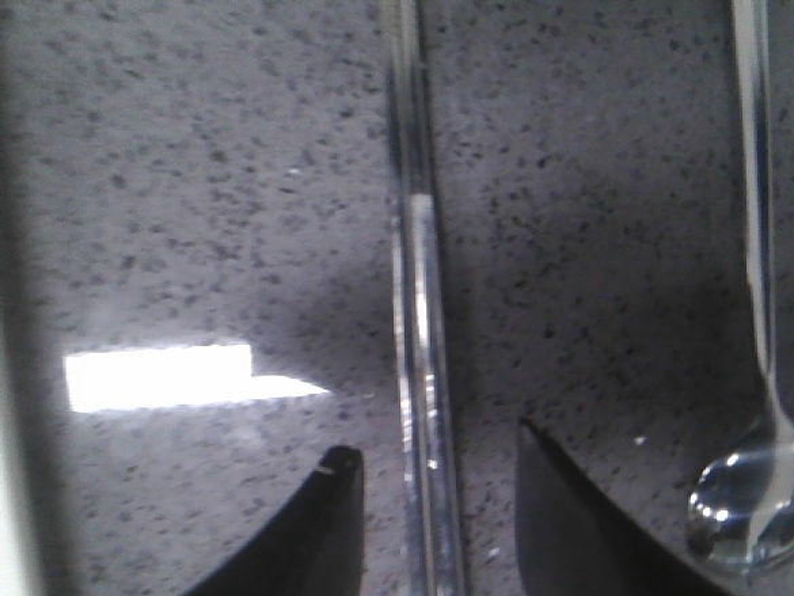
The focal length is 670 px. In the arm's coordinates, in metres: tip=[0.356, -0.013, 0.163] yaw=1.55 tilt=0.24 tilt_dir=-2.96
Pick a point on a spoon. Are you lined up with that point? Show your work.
Spoon: pixel (762, 501)
Going straight down, the gripper lands at: (454, 411)
Offset right in the image ≈ 0.078 m
Offset up in the image ≈ -0.025 m
Image right, in the arm's axes = (cos(yaw), sin(yaw)) = (cos(1.55), sin(1.55)) = (0.021, 1.000)
Image up, in the arm's axes = (-sin(yaw), cos(yaw)) = (-1.000, 0.021)
Move = offset right * image right + offset up * image up = 0.078 * (0.021, 1.000) + (-0.025) * (-1.000, 0.021) = (0.027, 0.077) m
Goal = tip + move = (0.356, -0.013) + (0.027, 0.077) = (0.383, 0.064) m
Length of the move = sqrt(0.027^2 + 0.077^2) = 0.082 m
Lined up (within 0.02 m)? 0.082 >= 0.02, so no
